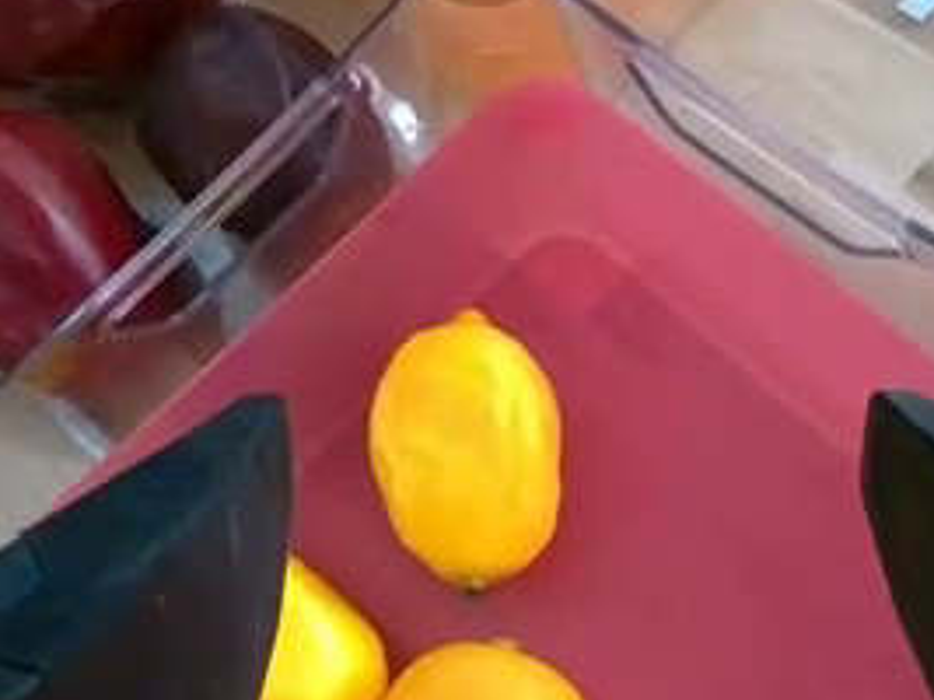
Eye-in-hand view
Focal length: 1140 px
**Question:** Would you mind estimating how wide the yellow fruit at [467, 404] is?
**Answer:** 46 millimetres

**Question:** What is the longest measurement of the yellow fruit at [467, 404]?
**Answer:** 68 millimetres

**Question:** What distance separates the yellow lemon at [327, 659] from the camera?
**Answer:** 265 millimetres

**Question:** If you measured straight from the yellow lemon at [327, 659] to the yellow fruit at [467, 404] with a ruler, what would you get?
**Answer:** 68 millimetres

